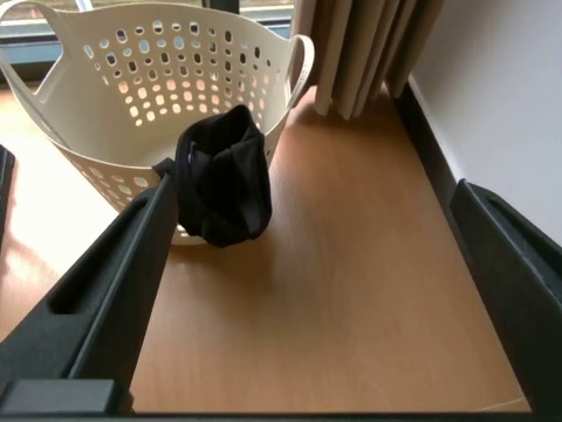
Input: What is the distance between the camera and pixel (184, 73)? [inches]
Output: approx. 31.4 inches
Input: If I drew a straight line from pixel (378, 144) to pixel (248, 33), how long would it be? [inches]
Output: approx. 21.5 inches
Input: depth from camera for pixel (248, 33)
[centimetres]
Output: approx. 68.5 centimetres
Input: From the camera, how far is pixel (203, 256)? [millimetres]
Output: approx. 885 millimetres
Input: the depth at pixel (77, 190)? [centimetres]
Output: approx. 87.9 centimetres
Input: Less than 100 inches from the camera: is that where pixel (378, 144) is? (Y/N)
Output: Y
